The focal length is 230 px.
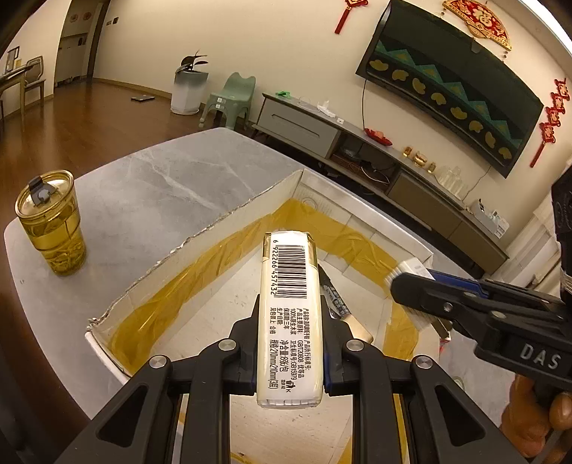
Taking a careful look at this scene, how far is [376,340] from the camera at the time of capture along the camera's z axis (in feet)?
0.899

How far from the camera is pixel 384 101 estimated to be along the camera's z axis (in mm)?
1399

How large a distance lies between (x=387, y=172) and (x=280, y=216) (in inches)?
60.42

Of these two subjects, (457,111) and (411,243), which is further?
(457,111)

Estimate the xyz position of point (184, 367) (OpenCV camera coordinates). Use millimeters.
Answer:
(-37, 48, 66)

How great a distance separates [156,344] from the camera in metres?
0.173

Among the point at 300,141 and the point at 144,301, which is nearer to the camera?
the point at 144,301

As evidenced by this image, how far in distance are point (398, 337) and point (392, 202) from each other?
4.519ft

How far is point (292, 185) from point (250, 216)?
0.095 metres

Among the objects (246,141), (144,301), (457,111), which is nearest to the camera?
(144,301)

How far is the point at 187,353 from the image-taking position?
0.194 m

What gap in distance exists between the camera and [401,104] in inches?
53.48

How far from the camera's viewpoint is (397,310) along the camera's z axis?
11.01 inches

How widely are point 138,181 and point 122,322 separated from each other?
329 mm

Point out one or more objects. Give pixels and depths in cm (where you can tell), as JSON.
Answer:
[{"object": "adapter", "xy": [412, 267]}, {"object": "white cardboard box", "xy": [201, 235], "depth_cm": 16.1}, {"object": "cream tissue pack", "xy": [288, 272], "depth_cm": 8.9}]

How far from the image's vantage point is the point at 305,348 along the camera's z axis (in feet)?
0.233

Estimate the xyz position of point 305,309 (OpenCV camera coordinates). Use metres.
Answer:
(0.007, 0.028, 0.080)

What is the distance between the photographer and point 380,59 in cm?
116.7
